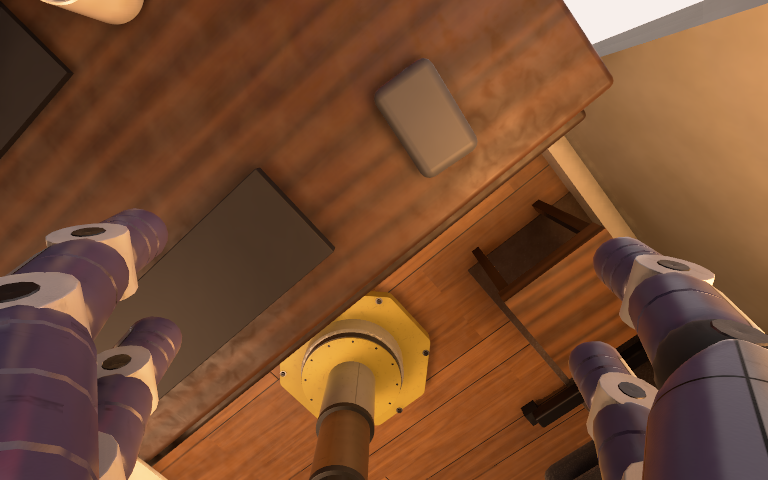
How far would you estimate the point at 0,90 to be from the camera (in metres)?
0.52

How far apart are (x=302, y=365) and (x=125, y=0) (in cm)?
118.0

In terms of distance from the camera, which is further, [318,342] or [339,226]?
[318,342]

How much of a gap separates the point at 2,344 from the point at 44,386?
0.052 feet

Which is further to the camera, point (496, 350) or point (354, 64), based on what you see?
point (496, 350)

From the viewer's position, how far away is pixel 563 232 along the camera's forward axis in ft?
4.46

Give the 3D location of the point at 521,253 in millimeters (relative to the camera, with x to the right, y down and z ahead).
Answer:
(491, 48, 1383)

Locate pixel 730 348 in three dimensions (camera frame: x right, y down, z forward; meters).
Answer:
(0.082, 0.026, 0.091)

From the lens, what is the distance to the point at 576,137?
1118 mm

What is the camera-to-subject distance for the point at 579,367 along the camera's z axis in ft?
0.65

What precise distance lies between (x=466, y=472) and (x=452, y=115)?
1670 millimetres

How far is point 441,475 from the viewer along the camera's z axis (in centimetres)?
167.7

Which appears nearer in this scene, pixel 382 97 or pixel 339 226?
pixel 382 97

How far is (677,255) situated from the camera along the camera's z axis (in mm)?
1099

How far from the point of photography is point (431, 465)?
1662mm

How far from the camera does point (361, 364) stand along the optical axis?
1330 mm

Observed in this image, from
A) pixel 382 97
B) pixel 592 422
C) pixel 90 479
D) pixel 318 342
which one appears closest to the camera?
pixel 90 479

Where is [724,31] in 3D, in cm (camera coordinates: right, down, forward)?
(42.9, -26.2, 48.8)

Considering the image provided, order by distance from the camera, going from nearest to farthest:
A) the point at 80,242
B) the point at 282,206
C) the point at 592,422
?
the point at 80,242, the point at 592,422, the point at 282,206

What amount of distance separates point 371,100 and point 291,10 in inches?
5.89

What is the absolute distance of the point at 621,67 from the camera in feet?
2.34

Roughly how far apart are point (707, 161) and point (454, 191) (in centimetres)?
50.0

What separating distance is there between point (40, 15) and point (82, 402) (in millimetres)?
659
